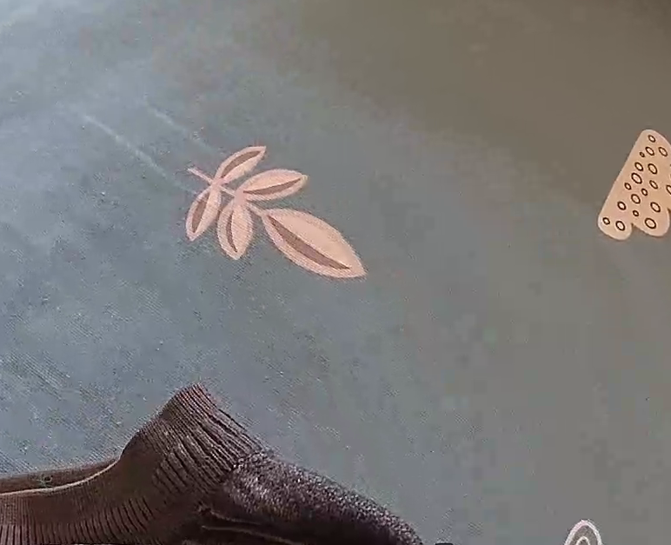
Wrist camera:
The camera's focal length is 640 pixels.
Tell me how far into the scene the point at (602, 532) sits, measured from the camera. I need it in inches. ~12.5 inches.
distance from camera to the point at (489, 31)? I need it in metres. ~0.514 metres.
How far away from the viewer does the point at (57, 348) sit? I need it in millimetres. ~331 millimetres.
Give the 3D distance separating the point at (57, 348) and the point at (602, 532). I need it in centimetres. ~31.9 centimetres.
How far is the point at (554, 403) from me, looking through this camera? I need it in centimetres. ~35.2 centimetres.
